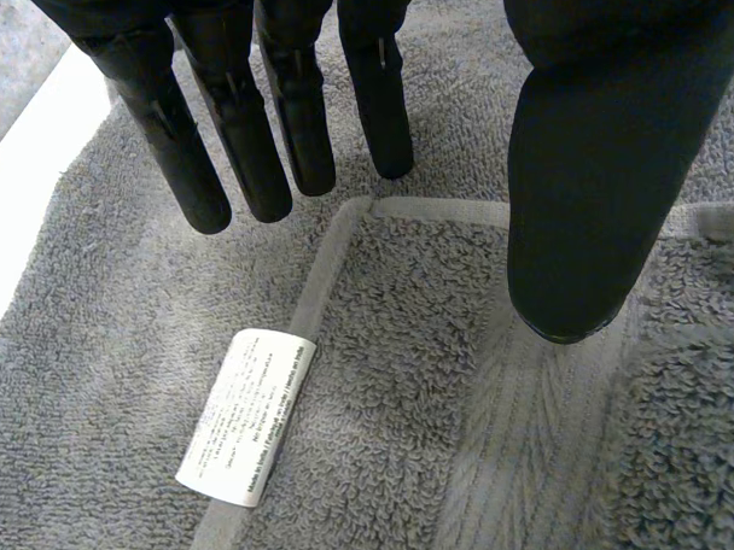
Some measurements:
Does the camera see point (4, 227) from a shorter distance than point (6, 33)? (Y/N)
Y
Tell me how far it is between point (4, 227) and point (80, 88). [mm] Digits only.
180
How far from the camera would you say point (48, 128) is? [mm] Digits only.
509
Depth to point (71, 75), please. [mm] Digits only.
559
